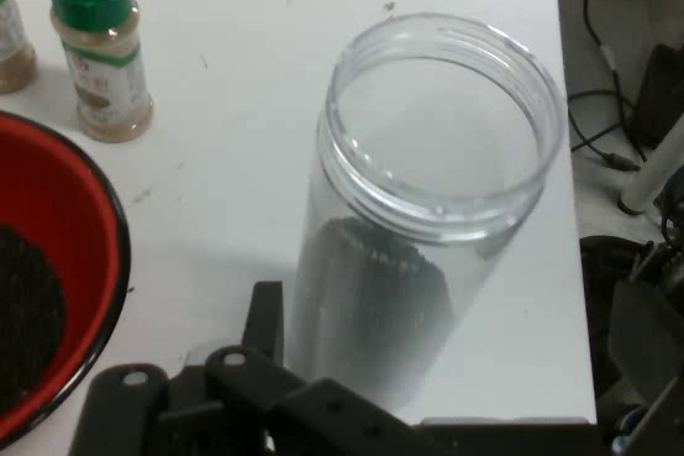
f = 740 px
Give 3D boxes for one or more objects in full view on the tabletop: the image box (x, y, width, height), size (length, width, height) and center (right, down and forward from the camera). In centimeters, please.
1. clear plastic jar: [285, 15, 280, 394]; [6.2, 5.8, 17.8]; [1.7, 1.4, 26.7] cm
2. clear plastic jar: [51, 1, 102, 141]; [3.7, 2.3, 7.4]; [-11.0, -6.8, 35.9] cm

